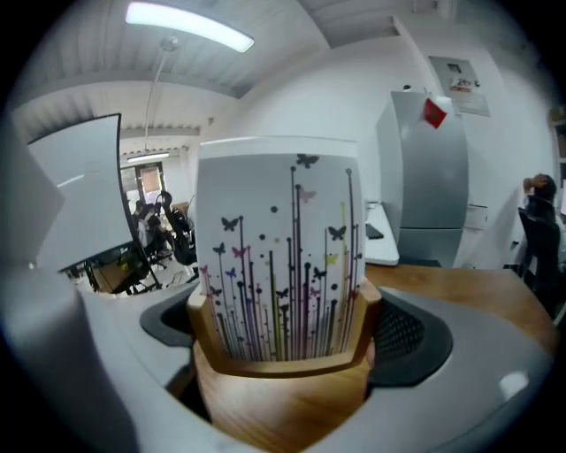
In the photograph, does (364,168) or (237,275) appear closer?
(237,275)

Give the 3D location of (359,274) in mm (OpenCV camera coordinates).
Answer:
(52, 34, 82)

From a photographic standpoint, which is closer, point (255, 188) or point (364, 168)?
point (255, 188)

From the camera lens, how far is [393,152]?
0.655 metres

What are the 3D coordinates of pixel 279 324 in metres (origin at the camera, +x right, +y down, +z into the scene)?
(-0.003, 0.070, 0.081)

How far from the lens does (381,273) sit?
29.9cm

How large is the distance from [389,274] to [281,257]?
367 mm

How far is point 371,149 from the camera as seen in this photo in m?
1.050

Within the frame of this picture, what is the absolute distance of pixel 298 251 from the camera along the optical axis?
78 mm

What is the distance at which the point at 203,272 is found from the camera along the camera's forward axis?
0.076 m

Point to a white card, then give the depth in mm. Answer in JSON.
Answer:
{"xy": [278, 238], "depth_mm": 77}

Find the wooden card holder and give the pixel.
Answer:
(285, 367)

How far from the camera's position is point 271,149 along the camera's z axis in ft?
0.245

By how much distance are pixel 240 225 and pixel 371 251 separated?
424mm

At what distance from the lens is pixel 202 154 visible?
7.1cm

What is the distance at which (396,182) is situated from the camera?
689 mm

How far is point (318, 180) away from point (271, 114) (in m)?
2.164

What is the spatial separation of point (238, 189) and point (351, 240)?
0.250 feet
